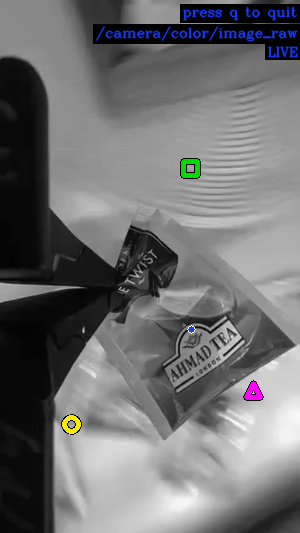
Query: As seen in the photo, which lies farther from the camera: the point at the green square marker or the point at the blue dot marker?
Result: The point at the green square marker
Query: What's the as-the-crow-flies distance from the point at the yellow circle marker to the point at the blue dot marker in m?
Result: 0.136 m
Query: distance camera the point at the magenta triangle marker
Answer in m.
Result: 0.219 m
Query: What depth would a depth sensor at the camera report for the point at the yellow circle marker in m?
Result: 0.183 m
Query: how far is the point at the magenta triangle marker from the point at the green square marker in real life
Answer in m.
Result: 0.182 m
